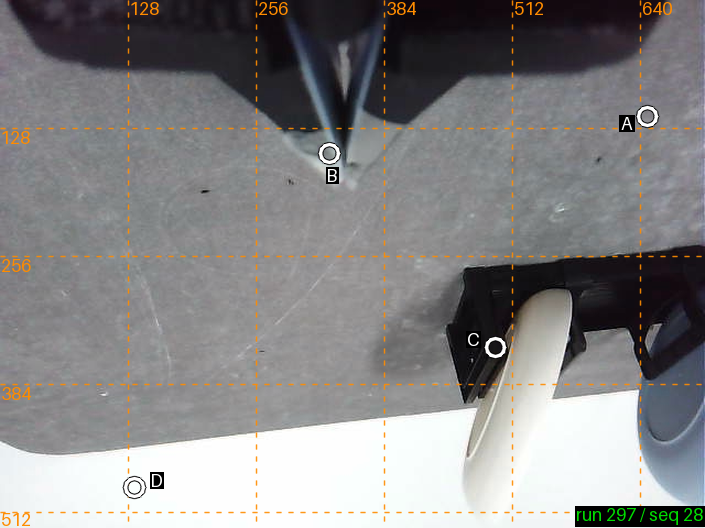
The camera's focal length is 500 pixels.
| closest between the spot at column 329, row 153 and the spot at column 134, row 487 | the spot at column 329, row 153 |
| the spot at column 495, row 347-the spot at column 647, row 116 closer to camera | the spot at column 647, row 116 |
